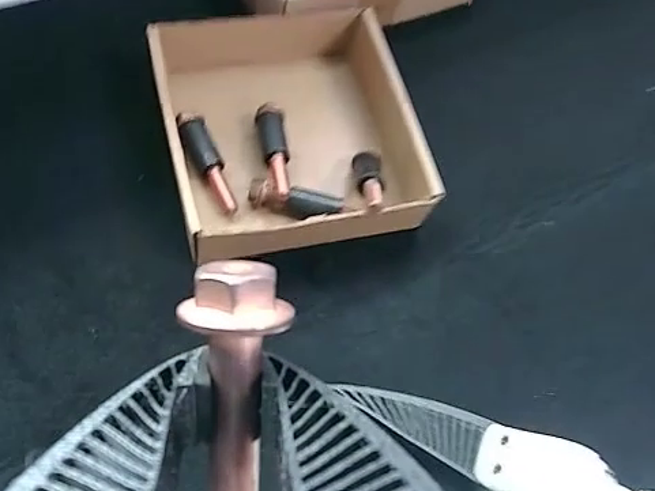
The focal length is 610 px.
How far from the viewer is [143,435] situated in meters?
0.100

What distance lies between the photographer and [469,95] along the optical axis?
1.528 ft

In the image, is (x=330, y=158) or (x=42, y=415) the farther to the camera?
(x=330, y=158)

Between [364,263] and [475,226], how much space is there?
81 millimetres

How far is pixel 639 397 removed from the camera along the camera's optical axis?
1.192 ft

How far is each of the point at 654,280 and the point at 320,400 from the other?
1.181 feet

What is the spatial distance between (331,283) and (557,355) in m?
0.140

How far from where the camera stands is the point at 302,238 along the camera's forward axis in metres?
0.366

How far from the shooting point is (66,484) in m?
0.087

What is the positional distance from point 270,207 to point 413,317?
113 millimetres

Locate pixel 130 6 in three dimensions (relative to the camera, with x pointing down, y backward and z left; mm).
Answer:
(-180, -469, 149)

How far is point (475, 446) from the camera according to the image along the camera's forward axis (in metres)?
0.191

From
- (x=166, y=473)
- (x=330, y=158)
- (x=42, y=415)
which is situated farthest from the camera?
(x=330, y=158)

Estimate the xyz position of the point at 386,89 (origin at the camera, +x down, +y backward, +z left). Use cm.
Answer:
(-10.2, -41.3, -3.8)

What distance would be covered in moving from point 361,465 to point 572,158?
40.1cm

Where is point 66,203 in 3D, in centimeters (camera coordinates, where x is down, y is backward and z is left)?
(-2.6, -37.9, 16.3)

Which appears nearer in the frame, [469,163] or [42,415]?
[42,415]

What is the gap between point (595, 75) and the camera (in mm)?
493

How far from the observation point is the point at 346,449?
99mm

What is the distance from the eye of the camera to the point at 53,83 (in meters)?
0.424

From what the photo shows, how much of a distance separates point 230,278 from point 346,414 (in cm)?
3.5

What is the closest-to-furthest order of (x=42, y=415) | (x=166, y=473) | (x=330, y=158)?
(x=166, y=473) → (x=42, y=415) → (x=330, y=158)
